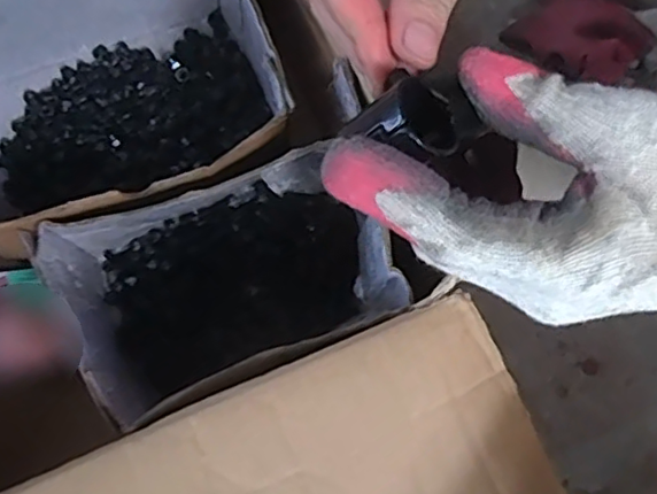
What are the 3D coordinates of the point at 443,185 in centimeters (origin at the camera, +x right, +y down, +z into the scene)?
(3.7, -1.9, 21.9)

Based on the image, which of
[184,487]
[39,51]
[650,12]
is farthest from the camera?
[650,12]

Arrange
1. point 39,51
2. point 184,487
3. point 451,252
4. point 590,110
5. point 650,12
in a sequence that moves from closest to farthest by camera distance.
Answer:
point 451,252
point 590,110
point 184,487
point 39,51
point 650,12

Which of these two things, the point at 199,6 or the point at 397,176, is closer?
the point at 397,176

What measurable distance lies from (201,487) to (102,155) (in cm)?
24.3

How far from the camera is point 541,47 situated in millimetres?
507

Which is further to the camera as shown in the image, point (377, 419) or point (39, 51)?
point (39, 51)

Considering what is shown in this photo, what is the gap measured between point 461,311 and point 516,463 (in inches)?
2.94

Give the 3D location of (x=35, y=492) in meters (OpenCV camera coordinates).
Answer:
(-0.131, 0.109, 0.302)

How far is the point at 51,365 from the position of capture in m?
0.415

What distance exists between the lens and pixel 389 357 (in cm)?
32.5

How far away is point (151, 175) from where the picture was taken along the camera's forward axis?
1.453 ft

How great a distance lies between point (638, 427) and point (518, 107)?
0.309 meters

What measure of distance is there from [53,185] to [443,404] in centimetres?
28.8

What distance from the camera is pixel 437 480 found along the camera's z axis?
1.033 ft

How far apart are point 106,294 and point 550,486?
294 mm

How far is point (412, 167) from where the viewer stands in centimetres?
22.0

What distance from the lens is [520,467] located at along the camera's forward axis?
1.060 feet

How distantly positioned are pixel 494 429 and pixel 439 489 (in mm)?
39

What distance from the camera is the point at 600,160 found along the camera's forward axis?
237mm

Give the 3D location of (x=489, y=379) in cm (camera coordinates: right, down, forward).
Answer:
(7.7, 6.3, 32.9)

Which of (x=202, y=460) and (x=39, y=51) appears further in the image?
(x=39, y=51)

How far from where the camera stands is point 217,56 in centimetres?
49.4
